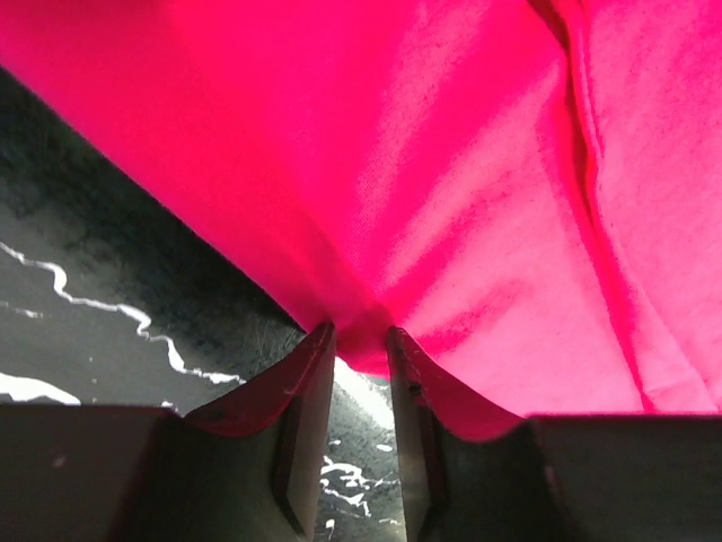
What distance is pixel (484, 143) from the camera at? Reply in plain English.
The depth of pixel (484, 143) is 0.126 metres.
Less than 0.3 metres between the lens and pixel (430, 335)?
Yes.
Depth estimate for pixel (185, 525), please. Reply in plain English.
The distance from the camera to pixel (185, 525) is 0.042 metres.
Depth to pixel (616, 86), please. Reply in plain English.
The z-distance from the camera to pixel (616, 86) is 0.128 metres.
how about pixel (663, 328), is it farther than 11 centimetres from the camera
Yes.
